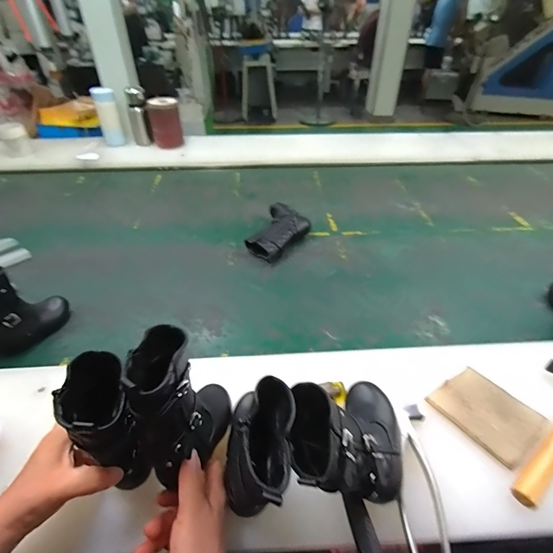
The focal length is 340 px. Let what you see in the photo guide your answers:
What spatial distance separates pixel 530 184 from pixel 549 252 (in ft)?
1.479

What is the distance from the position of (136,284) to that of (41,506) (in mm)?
548

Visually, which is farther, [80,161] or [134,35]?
[134,35]

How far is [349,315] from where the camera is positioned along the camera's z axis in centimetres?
65.7

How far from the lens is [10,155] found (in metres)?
1.265

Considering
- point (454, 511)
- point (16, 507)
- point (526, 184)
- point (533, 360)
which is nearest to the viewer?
point (16, 507)

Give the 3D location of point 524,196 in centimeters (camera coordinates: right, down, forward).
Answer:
(80.0, -25.8, 108.8)

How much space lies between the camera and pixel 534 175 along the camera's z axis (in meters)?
1.165

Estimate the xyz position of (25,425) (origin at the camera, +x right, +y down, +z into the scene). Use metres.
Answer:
(-0.343, 0.204, 0.460)

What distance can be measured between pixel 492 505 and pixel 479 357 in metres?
0.208

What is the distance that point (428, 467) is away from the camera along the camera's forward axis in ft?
1.295

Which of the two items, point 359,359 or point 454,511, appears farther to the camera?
point 359,359

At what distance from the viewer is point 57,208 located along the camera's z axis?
3.739 ft

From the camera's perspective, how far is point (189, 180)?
114.8cm

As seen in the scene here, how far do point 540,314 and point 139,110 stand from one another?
1.331 m

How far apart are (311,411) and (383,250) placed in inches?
23.33

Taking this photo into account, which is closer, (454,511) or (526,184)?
(454,511)

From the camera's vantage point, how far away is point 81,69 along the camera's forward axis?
195.1 centimetres

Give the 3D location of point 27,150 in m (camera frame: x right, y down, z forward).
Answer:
(-0.949, -0.482, 1.281)

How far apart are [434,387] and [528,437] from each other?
118 mm

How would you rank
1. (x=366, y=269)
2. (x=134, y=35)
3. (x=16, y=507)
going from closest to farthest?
(x=16, y=507), (x=366, y=269), (x=134, y=35)

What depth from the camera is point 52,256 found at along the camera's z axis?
84.2 centimetres

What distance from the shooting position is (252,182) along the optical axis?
3.764ft
